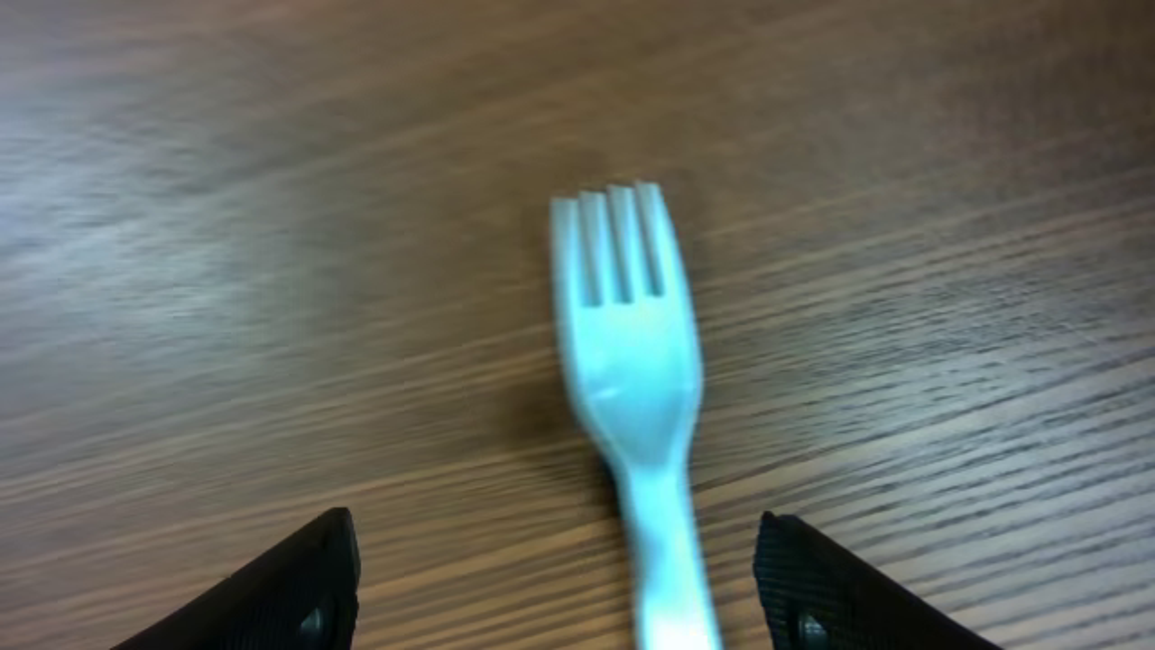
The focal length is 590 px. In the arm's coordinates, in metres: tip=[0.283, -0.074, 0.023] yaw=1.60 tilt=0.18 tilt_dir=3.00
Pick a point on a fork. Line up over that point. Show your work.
Fork: at (627, 333)
Where the gripper would land: (567, 439)
Gap right in the picture ~ 0.012 m
Gap up in the picture ~ 0.027 m
Picture right, in the arm's axes = (cos(yaw), sin(yaw)) = (cos(1.60), sin(1.60)) = (-0.029, 1.000)
Picture up, in the arm's axes = (-sin(yaw), cos(yaw)) = (-1.000, -0.029)
Move = gap right * picture right + gap up * picture up = 0.012 * (-0.029, 1.000) + 0.027 * (-1.000, -0.029) = (-0.027, 0.011) m
Goal = tip + move = (0.283, -0.074) + (-0.027, 0.011) = (0.256, -0.063) m
Distance to move = sqrt((-0.027)**2 + 0.011**2) = 0.029 m
Lined up before the move (within 0.02 m)? 0.029 >= 0.02, so no
